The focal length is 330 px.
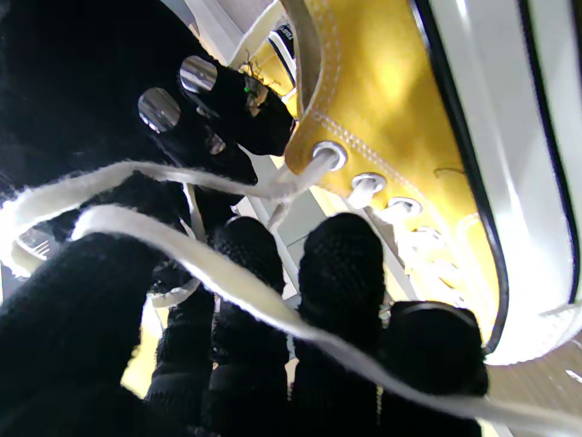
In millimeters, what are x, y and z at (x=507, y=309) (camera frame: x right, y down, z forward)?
(76, 32, 122)

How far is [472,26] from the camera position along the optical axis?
7.5cm

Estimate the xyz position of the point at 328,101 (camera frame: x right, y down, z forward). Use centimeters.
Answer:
(1.1, -3.5, 10.2)

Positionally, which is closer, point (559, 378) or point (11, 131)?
point (11, 131)

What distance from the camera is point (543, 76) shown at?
0.082 m

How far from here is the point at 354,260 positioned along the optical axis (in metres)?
0.077

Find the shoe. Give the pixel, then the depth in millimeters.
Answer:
[386,90], 94 millimeters

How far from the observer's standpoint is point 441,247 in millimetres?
126

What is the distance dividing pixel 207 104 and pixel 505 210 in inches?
3.92

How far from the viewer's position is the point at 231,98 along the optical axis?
12.3 centimetres

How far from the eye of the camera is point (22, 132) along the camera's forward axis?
0.365 feet

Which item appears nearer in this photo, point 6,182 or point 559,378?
point 6,182

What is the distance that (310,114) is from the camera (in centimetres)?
10.5

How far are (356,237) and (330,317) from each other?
20mm

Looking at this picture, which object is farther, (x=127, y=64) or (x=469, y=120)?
(x=127, y=64)

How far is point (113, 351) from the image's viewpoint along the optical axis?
0.059 meters

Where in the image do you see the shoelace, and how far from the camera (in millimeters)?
(222,275), 79 millimeters

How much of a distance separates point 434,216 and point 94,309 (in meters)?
0.104
